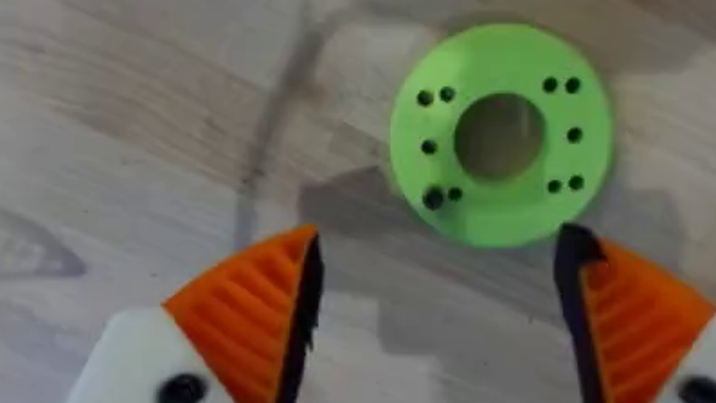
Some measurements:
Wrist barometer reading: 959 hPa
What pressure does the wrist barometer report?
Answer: 959 hPa
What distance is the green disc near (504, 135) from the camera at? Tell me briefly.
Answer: The camera is 10.6 in from the green disc near (504, 135).
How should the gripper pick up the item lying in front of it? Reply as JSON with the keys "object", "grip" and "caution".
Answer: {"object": "green disc", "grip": "close both fingers on opposite sides of the outer rim", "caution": "centre the disc between the fingers before closing gently"}
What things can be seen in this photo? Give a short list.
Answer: Green disc with holes, wood-grain surface, two gripper fingers
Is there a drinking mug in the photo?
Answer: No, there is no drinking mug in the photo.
